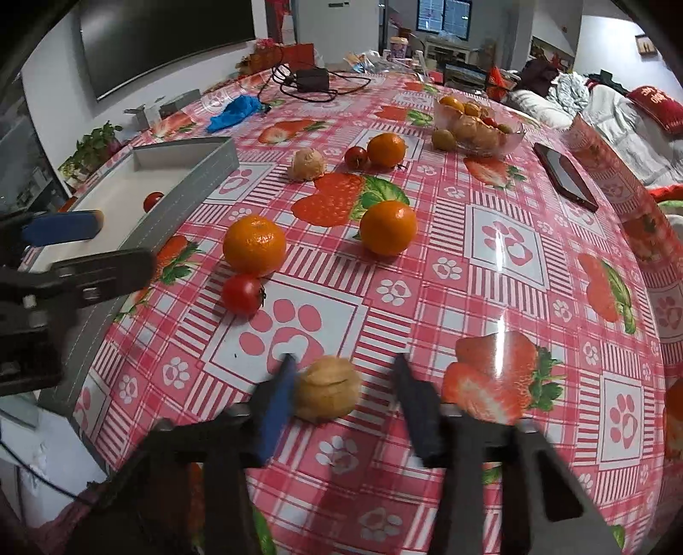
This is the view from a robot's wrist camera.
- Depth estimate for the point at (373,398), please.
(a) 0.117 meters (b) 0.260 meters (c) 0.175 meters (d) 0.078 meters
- (a) 0.117 meters
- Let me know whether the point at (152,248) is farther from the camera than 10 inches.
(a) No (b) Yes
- (a) No
